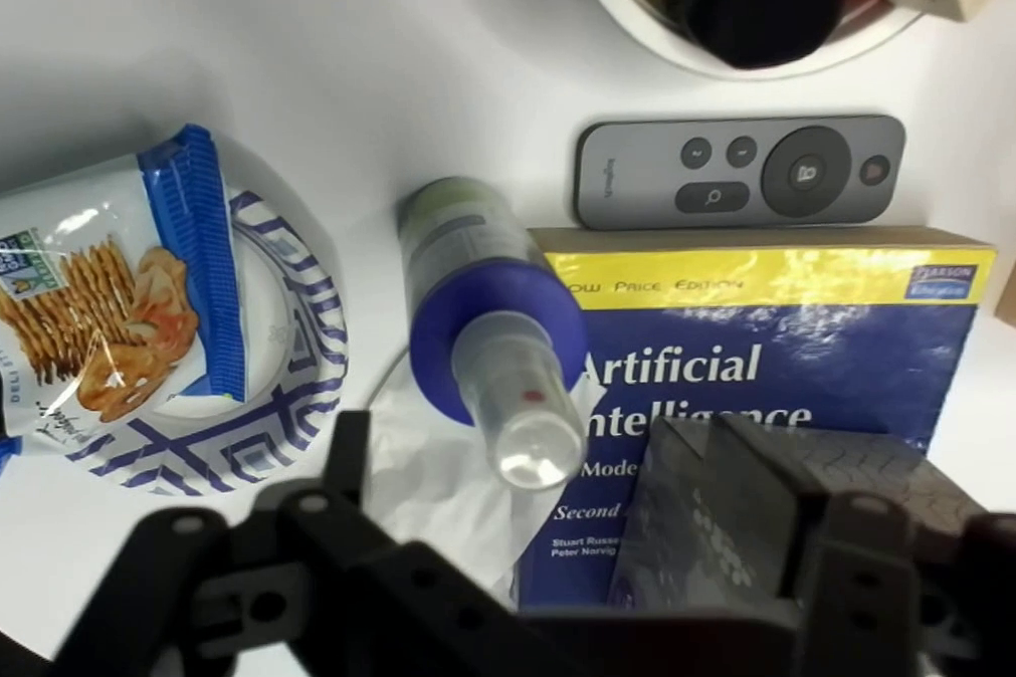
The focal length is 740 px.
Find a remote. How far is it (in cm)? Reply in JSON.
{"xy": [742, 172], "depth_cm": 31.2}
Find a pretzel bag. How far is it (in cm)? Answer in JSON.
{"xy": [53, 311], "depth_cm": 27.3}
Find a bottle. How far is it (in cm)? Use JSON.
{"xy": [489, 291], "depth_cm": 19.5}
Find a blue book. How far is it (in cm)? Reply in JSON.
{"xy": [768, 330], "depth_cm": 30.6}
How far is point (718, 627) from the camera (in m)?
0.094
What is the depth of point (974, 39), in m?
0.301
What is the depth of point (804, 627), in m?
0.084
